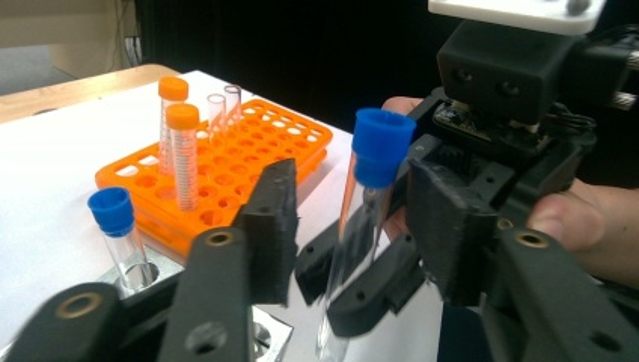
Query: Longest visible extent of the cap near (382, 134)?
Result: 2.2 centimeters
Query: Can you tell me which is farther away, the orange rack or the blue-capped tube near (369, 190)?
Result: the orange rack
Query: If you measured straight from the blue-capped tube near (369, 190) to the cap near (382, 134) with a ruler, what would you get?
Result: 1.6 centimeters
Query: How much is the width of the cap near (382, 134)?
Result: 1.4 centimeters
